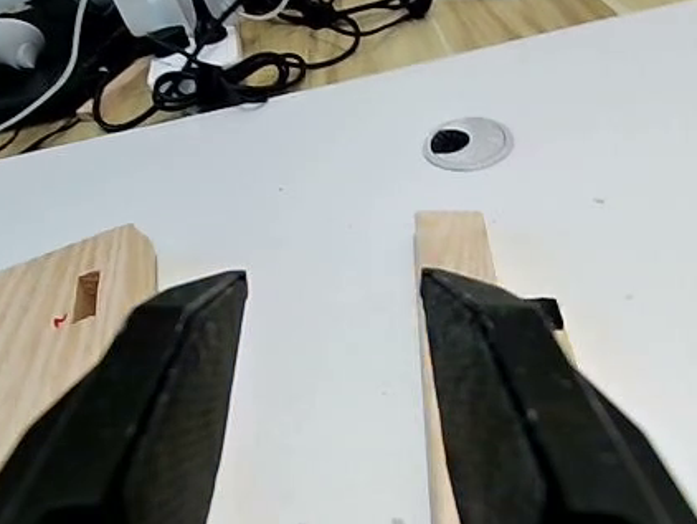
Operator: what depth is the point at 187,215 at
Robot: 0.341 m.
Operator: How far back from the lens is the point at 616,323?
Robot: 0.225 m.
Operator: Depth-wise, which is further back, the point at 598,65 or the point at 678,214?
Robot: The point at 598,65.
